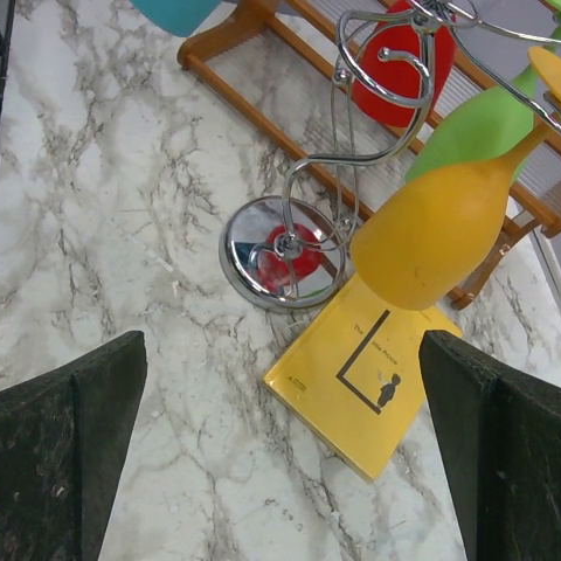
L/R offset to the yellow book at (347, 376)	Right 5 centimetres.
